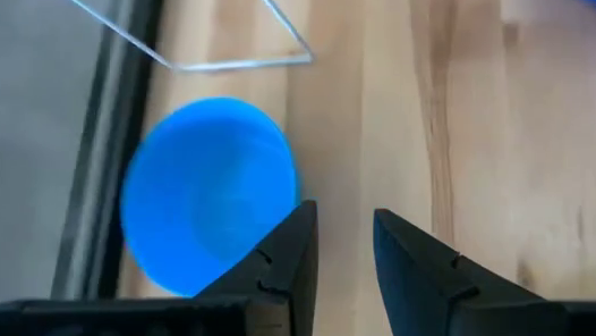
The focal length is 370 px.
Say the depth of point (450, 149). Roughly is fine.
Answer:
0.22 m.
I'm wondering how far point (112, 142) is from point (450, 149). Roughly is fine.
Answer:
0.25 m.
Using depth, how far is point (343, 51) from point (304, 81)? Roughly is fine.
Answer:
0.03 m.
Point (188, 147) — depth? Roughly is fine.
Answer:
0.26 m.
